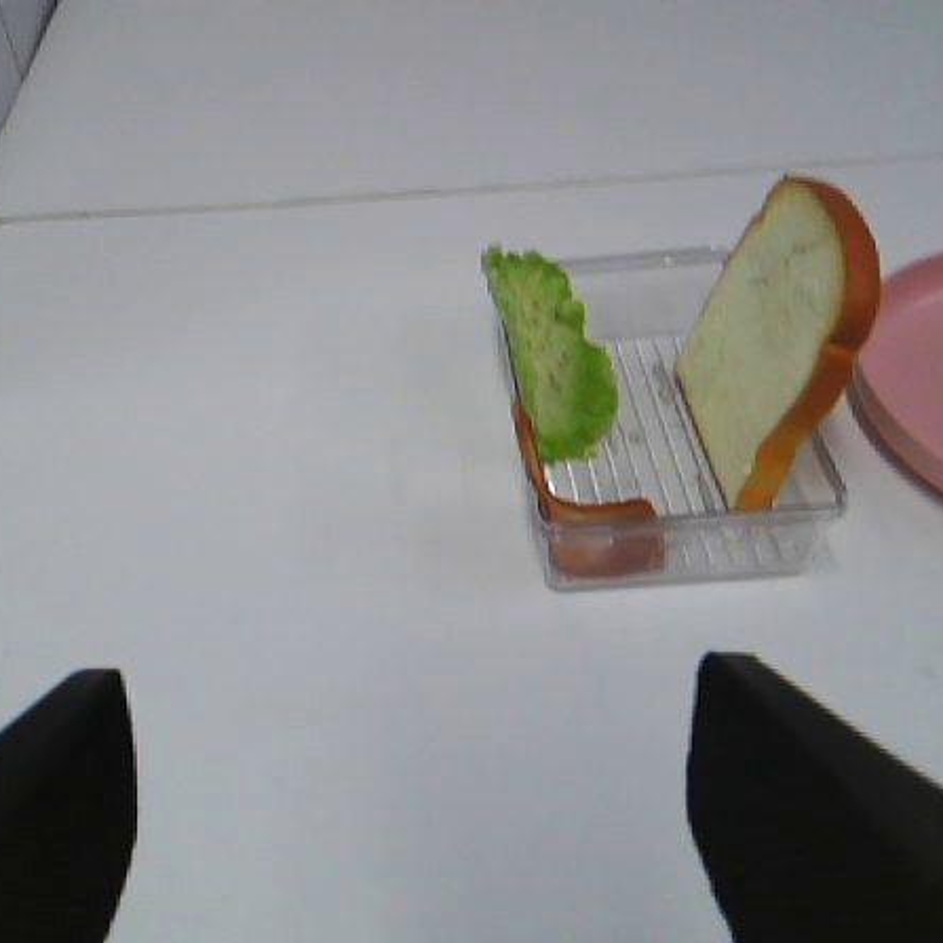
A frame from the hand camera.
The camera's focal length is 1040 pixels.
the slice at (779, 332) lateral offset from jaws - right 17 centimeters
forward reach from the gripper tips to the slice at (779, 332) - 36 centimeters
